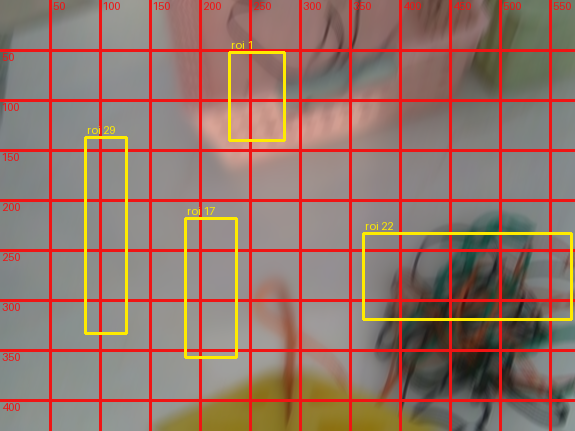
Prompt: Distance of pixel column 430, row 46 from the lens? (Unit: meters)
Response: 0.278 meters.

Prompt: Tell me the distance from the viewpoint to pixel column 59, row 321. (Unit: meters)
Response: 0.330 meters.

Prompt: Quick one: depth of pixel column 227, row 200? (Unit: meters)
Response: 0.351 meters.

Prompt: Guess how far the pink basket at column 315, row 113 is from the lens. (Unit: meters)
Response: 0.319 meters.

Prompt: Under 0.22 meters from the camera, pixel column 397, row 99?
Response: Nope.

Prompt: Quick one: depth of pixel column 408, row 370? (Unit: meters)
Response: 0.266 meters.

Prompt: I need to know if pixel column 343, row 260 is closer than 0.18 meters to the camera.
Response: Nope.

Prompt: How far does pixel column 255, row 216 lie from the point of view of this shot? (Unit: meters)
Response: 0.340 meters.

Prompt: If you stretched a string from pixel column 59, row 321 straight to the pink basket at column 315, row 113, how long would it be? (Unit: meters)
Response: 0.250 meters.

